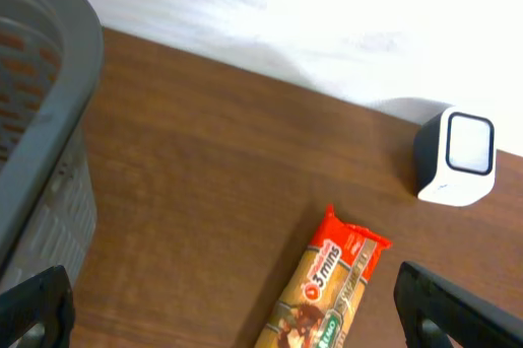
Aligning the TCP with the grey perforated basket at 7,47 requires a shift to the left.
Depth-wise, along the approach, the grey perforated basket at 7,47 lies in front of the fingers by 170 mm.
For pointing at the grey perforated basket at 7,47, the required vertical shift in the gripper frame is up.
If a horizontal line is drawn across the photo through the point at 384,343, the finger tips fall above it.
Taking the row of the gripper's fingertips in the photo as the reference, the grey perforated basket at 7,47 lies above it.
